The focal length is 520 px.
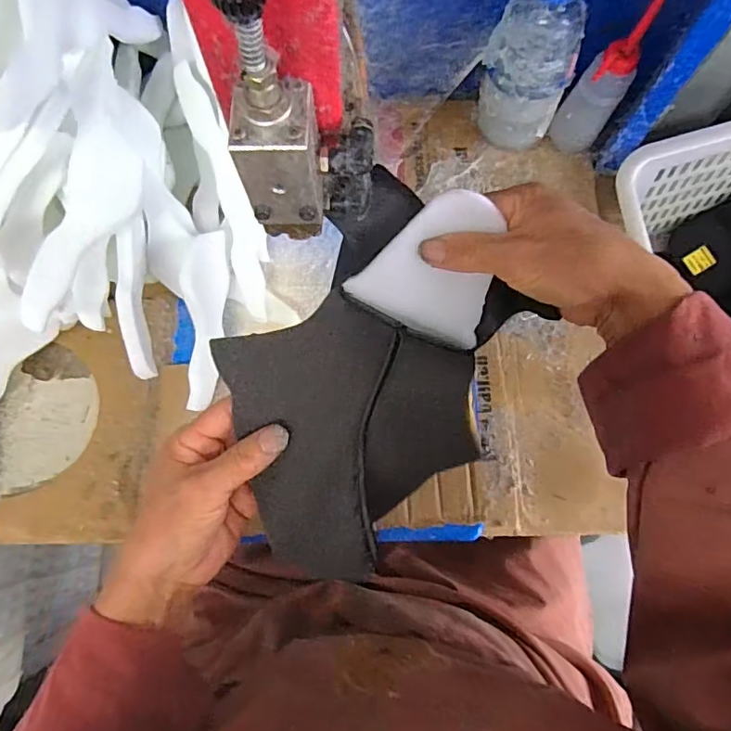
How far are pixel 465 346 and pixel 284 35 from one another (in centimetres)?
21.8

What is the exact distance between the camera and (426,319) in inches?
13.70

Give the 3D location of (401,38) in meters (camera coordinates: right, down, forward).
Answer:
(0.037, -0.343, 0.539)

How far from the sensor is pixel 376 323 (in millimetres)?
340

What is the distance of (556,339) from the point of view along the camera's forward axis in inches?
20.80

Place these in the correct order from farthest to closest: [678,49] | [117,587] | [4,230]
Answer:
[678,49] → [4,230] → [117,587]

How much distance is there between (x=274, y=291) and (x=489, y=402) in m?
0.243

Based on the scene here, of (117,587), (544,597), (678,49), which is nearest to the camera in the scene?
(117,587)

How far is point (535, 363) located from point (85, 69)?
469 millimetres

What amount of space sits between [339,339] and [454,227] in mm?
99

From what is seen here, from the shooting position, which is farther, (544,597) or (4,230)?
(544,597)

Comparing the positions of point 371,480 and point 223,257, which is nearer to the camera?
point 371,480

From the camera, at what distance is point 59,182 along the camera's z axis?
1.355 ft

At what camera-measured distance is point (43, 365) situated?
0.517 m

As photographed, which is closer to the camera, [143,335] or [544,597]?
[143,335]

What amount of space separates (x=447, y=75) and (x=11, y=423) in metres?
0.572

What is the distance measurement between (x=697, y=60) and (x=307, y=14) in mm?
413

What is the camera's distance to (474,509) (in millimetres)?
471

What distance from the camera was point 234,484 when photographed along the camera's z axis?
32.1 cm

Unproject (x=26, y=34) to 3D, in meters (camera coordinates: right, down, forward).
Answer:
(-0.240, -0.234, 0.360)

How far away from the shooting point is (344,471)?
0.325 m

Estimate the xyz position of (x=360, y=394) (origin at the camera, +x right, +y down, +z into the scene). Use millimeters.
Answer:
(-3, 19, 330)

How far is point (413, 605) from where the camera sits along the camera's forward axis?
0.457 meters
